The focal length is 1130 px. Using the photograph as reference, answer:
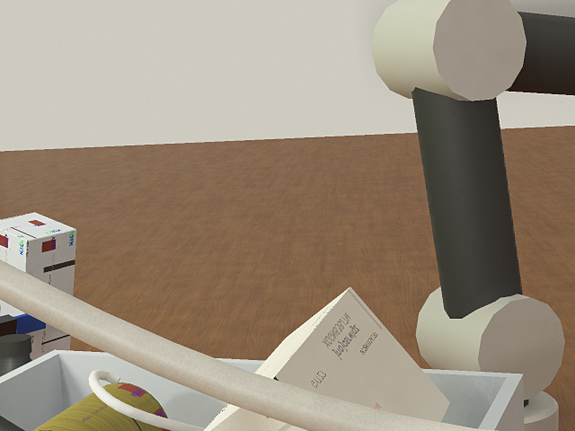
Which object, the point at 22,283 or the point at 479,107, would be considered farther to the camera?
the point at 479,107

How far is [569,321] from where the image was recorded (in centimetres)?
166.3

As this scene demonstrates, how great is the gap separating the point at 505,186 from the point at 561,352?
7.23 inches

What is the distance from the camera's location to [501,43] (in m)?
1.091

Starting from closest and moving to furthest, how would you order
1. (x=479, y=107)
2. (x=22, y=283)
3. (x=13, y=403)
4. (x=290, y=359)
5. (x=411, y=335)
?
(x=22, y=283) → (x=290, y=359) → (x=13, y=403) → (x=479, y=107) → (x=411, y=335)

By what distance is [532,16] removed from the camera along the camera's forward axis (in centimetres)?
115.6

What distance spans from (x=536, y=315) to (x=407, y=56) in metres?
0.294

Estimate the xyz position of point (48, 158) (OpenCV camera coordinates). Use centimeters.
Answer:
(-102.9, -24.5, 485.6)

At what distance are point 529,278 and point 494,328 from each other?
0.868 metres

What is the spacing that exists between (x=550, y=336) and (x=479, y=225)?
14.0 cm

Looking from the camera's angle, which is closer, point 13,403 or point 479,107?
point 13,403

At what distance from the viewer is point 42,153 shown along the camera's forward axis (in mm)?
5153

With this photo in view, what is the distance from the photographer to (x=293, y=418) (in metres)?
0.313

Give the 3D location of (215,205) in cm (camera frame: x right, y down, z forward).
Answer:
(-19.9, -2.8, 311.2)

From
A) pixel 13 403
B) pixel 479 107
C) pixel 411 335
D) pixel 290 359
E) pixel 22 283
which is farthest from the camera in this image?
pixel 411 335

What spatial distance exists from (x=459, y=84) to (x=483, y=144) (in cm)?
7.4

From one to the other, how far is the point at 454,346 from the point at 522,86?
275 mm

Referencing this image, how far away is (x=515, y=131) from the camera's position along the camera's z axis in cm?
503.8

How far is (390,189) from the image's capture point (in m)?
3.269

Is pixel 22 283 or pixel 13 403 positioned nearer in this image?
pixel 22 283

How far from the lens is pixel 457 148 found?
3.652ft

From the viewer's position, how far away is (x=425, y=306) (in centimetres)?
122.1

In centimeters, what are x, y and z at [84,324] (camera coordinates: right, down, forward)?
(-5.9, 3.2, 32.9)
